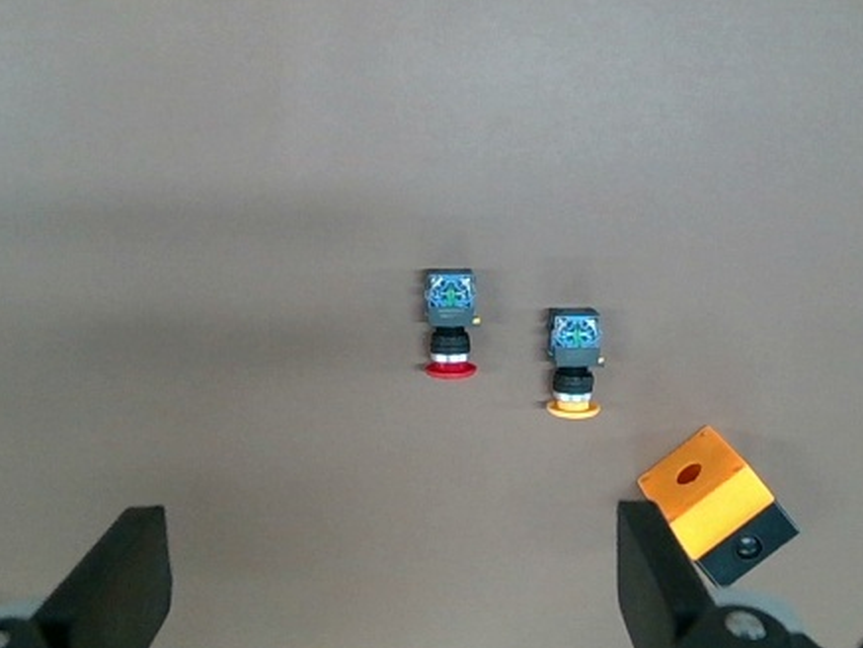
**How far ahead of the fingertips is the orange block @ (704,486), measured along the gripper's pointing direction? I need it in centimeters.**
Approximately 34.8 centimeters

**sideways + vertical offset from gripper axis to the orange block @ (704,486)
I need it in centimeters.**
Right: 19.5 centimeters / down: 15.5 centimeters

